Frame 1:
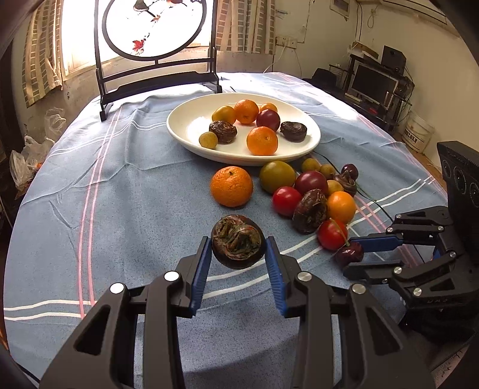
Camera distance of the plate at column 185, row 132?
11.1 in
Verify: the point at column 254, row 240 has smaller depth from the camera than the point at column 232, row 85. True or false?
true
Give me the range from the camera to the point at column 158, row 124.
12.7 in
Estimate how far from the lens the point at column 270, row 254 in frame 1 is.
4.1 in
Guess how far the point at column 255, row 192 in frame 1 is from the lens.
8.4 in
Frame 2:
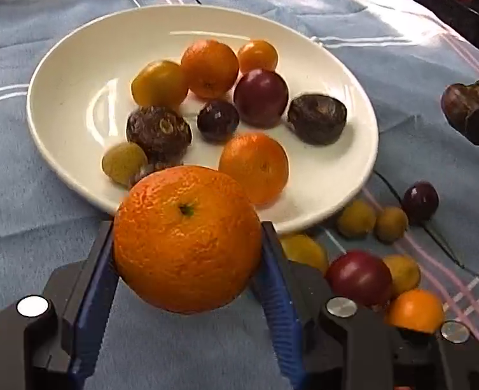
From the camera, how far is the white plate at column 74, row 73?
10.9 in
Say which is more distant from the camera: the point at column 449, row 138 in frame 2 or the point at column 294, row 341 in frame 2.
the point at column 449, row 138 in frame 2
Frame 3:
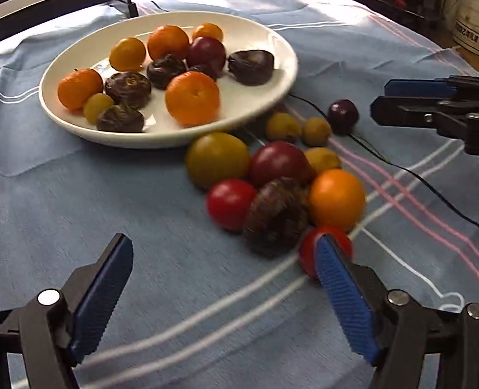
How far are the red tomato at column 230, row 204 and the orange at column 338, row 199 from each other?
2.4 in
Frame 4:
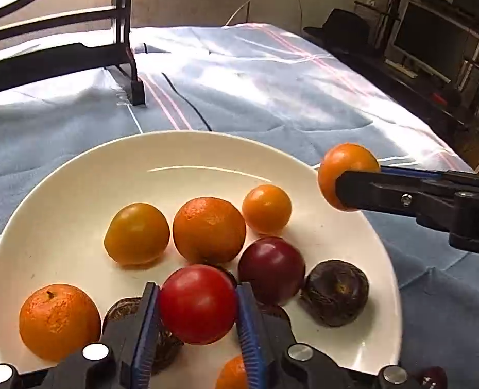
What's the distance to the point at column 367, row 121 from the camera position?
17.1 in
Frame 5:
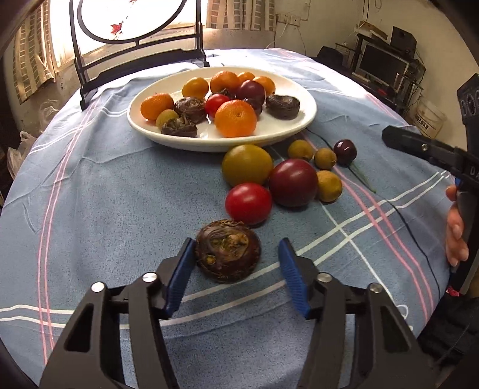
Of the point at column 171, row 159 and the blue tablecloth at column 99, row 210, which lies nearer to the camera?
the blue tablecloth at column 99, row 210
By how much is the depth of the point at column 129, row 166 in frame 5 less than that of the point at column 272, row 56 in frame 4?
15.7 in
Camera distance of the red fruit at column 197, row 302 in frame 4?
4.1 in
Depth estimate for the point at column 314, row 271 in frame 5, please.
3.1 in
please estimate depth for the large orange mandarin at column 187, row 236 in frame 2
3.9 in
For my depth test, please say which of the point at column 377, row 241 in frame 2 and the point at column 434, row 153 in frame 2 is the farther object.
the point at column 434, row 153 in frame 2
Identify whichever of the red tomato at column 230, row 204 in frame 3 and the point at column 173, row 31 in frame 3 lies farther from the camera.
the point at column 173, row 31 in frame 3
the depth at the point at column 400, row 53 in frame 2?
17.3 in
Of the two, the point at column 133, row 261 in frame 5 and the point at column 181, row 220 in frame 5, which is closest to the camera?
the point at column 133, row 261 in frame 5
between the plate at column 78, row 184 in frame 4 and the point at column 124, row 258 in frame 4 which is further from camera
the plate at column 78, row 184 in frame 4
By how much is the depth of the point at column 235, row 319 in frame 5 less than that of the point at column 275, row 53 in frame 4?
19.3 in
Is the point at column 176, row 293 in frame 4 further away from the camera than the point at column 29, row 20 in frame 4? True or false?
false
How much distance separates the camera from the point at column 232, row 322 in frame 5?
3.7 in
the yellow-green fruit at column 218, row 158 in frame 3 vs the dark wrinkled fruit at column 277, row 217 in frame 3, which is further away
the yellow-green fruit
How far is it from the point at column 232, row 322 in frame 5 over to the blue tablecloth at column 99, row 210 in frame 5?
5.8 in
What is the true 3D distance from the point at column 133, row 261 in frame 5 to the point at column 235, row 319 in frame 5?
3.2 in
